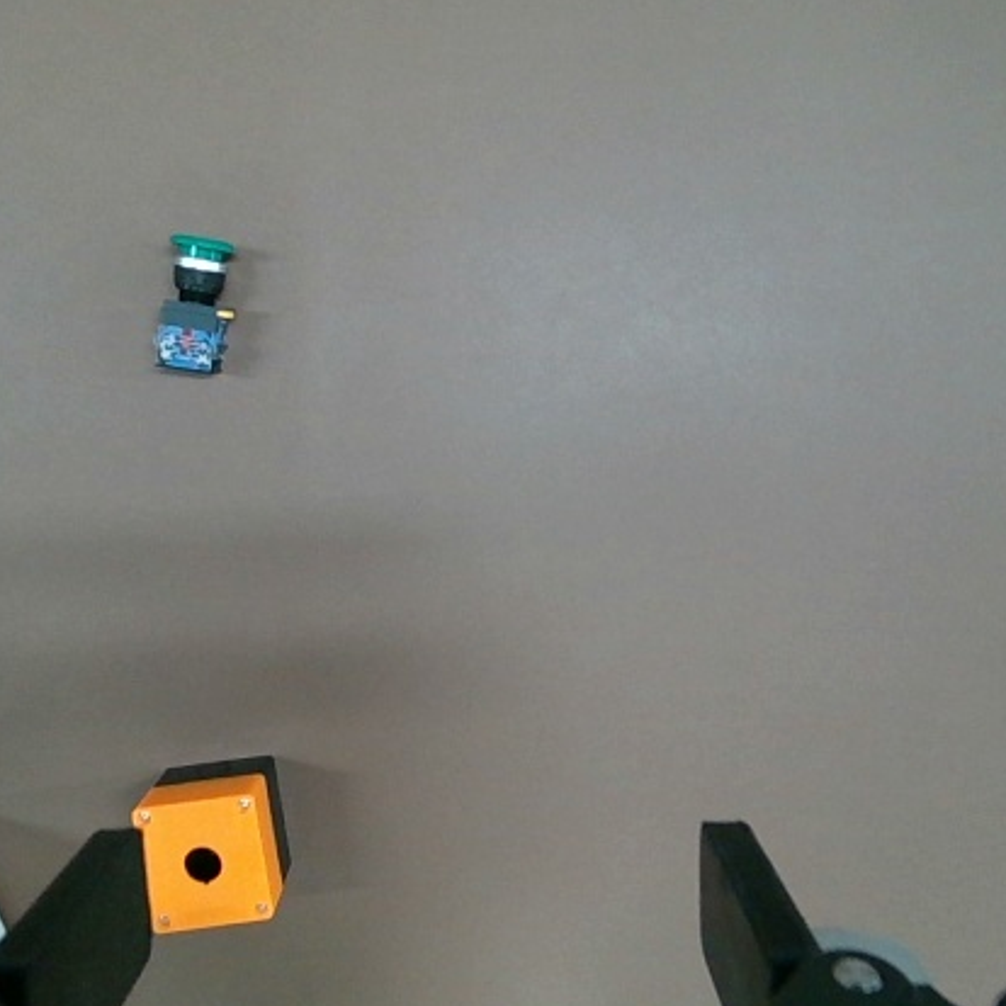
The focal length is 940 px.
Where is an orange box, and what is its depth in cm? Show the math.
Position in the image: (215, 834)
Opposite edges: (200, 767), (222, 923)
Span in pixels = √((222 − 200)² + (923 − 767)²) = 158 px
True span ≈ 9.5 cm
Distance from the camera = focal length × true span ÷ span in pixels = 940 × 9.5 ÷ 158 = 56.5 cm
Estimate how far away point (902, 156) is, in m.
0.570
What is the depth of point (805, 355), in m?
0.583
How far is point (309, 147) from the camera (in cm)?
56.5
